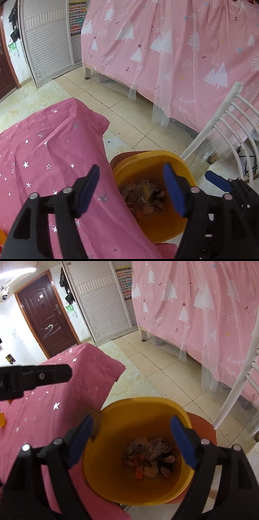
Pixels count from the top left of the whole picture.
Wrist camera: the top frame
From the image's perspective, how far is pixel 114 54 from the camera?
1.08 meters

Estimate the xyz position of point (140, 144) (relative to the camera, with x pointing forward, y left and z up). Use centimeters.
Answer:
(107.8, -9.5, -13.1)

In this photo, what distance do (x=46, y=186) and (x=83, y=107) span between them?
0.19 metres

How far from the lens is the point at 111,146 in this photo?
104.6 centimetres

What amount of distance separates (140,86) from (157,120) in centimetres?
34.9

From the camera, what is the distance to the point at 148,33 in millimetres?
788

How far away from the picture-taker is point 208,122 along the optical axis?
37.4 centimetres

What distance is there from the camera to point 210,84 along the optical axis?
75.5 cm

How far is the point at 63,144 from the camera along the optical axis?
0.18 metres

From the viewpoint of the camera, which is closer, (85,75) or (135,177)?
(135,177)

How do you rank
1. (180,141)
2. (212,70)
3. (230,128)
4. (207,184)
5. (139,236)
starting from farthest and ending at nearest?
(180,141)
(207,184)
(212,70)
(230,128)
(139,236)

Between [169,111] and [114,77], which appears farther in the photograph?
[114,77]

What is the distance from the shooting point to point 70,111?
22.8 cm

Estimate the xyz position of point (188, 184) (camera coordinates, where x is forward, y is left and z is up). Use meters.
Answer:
(0.080, -0.046, -0.042)

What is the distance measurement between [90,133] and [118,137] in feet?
2.93

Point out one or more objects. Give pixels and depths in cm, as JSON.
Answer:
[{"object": "pink tree-print cloth", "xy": [189, 50], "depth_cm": 68.7}, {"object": "yellow-orange bin", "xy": [150, 154], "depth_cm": 30.6}, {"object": "pink star cloth", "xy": [50, 143], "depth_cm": 18.1}, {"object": "white slatted chair", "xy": [217, 114], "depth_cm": 33.3}]

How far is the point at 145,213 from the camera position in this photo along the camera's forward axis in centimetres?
37.7

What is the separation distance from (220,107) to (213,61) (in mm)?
668
